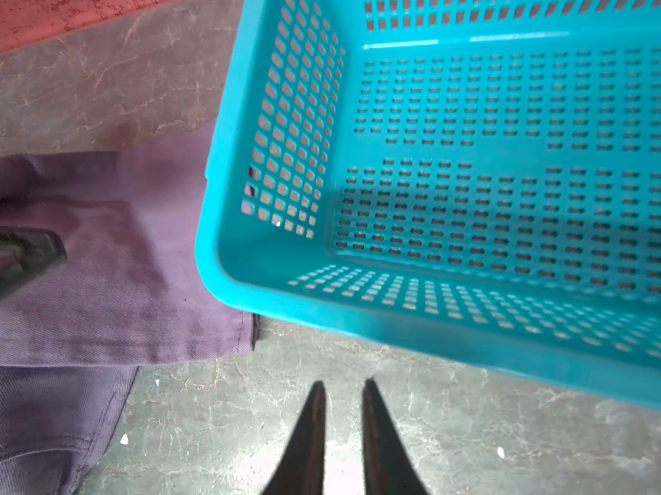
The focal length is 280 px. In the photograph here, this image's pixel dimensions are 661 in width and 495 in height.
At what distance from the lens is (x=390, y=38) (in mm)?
245

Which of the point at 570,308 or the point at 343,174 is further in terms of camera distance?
the point at 343,174

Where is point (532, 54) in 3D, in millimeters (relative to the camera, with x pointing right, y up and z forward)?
(162, 144, 214)

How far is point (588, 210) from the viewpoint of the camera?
0.616 ft

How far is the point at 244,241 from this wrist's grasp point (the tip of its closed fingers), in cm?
10.3

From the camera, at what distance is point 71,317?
24.3 cm

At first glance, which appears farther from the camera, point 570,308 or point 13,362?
point 13,362

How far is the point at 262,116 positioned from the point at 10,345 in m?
0.25

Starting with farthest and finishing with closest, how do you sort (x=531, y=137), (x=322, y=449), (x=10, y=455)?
(x=10, y=455)
(x=531, y=137)
(x=322, y=449)

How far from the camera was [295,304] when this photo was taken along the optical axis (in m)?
0.13

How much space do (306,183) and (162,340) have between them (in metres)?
0.20

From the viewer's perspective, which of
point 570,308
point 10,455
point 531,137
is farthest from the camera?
point 10,455

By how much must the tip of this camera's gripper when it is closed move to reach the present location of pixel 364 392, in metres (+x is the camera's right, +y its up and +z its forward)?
(0.007, 0.007, -0.009)

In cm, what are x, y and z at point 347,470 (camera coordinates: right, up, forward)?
(1.4, -15.9, 21.5)

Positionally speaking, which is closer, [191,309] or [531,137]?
[531,137]

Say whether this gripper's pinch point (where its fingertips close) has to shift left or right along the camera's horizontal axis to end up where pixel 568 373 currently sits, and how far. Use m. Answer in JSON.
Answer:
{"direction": "right", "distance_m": 0.081}

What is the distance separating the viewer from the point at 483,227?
20.7 cm

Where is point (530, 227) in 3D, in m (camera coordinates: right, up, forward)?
(0.145, 0.014, 0.196)

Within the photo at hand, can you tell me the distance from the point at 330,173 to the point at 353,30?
119mm

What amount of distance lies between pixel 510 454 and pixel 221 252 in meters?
0.23

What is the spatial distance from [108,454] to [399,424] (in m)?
0.29

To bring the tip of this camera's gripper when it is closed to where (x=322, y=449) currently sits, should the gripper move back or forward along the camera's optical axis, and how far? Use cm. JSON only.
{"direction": "back", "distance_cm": 2.3}

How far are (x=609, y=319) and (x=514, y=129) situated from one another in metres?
0.14

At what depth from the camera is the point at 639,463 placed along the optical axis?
16.7 centimetres

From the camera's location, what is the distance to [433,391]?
206 millimetres

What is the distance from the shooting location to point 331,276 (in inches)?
6.97

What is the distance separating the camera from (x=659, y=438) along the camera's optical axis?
0.544ft
